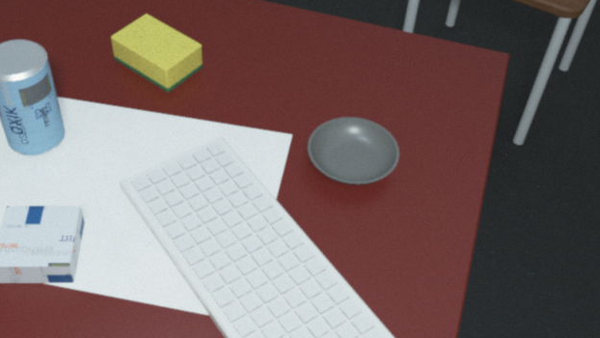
From the viewpoint of this photo, point [193, 168] is 839 millimeters away.
From the viewpoint of this photo, point [124, 175] is 849 millimeters away.
From the viewpoint of this photo, the sponge at [157, 52] is 934 millimeters away.
From the viewpoint of this photo, the box at [39, 244] is 744 millimeters away.
